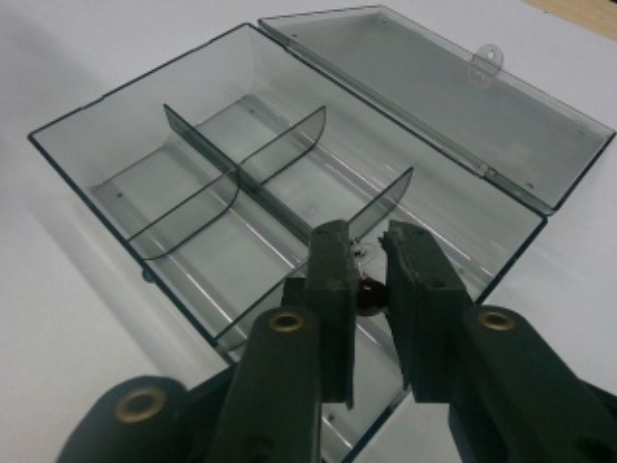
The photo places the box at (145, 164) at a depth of 23.3 cm.
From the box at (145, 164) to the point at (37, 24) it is 16.5 cm.
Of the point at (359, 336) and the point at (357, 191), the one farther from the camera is the point at (357, 191).
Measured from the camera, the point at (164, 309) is 18.9 cm away.
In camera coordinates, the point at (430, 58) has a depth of 28.1 cm.
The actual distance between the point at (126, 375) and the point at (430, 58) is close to 25.9 cm.
